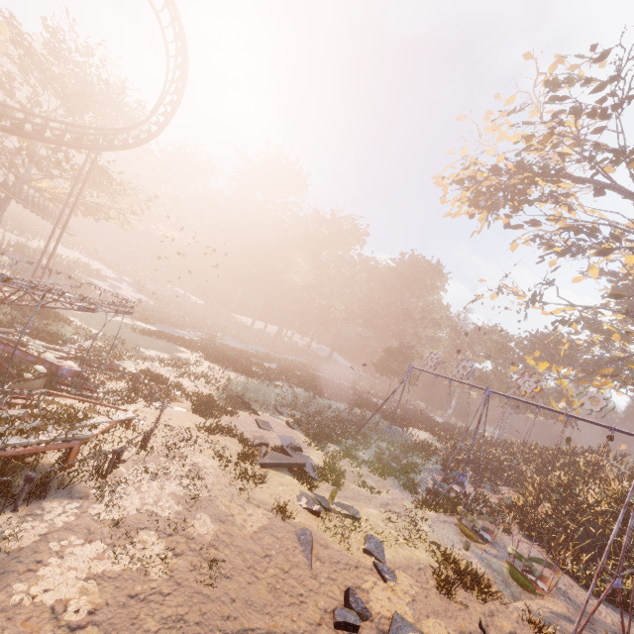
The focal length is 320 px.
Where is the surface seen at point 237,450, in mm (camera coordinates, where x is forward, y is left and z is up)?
(12812, 3223, -5385)

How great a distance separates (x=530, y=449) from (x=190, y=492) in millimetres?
31984

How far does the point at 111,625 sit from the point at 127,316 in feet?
114

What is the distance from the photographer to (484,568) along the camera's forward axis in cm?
1134

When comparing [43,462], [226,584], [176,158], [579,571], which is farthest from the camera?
[176,158]

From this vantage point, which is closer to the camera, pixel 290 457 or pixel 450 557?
pixel 450 557

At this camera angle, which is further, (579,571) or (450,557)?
(579,571)

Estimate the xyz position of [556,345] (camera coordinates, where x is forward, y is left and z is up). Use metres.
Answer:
(44.16, -33.32, -3.93)

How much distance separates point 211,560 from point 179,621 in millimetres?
1467

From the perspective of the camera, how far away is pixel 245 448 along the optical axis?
1344 cm

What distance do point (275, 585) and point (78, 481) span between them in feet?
16.7

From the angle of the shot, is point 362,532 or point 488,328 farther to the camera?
point 488,328

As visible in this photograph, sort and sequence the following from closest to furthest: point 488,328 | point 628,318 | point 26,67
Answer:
point 26,67, point 628,318, point 488,328

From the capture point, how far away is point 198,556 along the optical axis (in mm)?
6527

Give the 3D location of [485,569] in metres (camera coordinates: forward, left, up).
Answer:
(11.34, -6.04, -9.02)

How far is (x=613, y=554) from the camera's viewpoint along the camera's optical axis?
1398 cm

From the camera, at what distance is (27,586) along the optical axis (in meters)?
4.73

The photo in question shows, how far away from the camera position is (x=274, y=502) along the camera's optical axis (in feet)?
33.7

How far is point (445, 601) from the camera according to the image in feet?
27.9

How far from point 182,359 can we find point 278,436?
11389 millimetres

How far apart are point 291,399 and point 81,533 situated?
20668mm

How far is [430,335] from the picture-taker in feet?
202

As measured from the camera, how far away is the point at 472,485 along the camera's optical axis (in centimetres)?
2205
